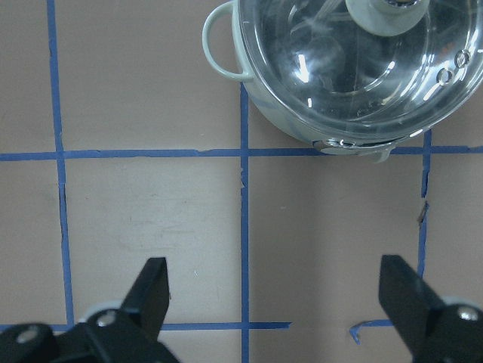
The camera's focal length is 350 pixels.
* **the lid located at column 356, row 79 position wrt fingertips (inches; use signs: + is left and up and forward):** -4, +4, +9
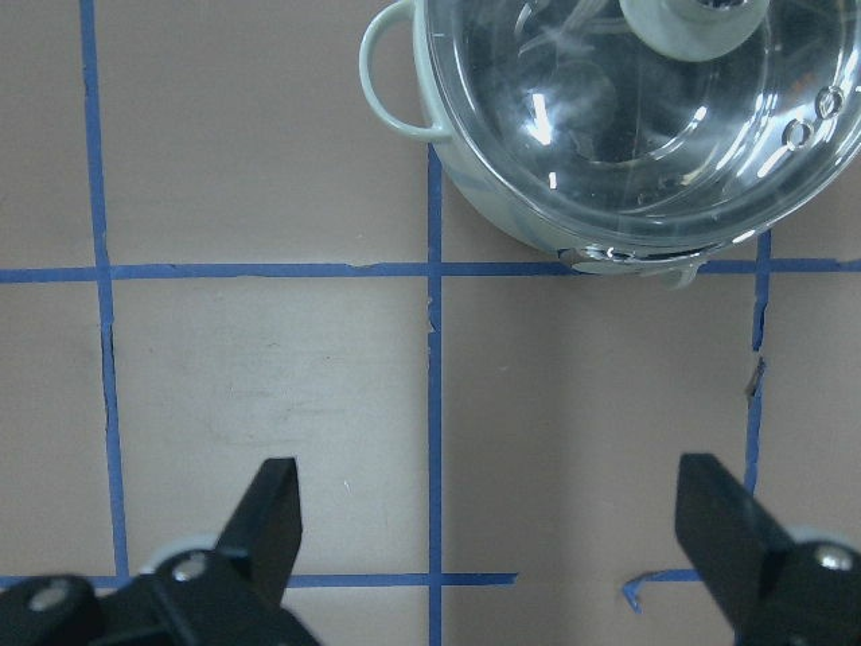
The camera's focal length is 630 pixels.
* **the lid located at column 632, row 144 position wrt fingertips (inches; use signs: + is left and up and forward):** -4, +4, +9
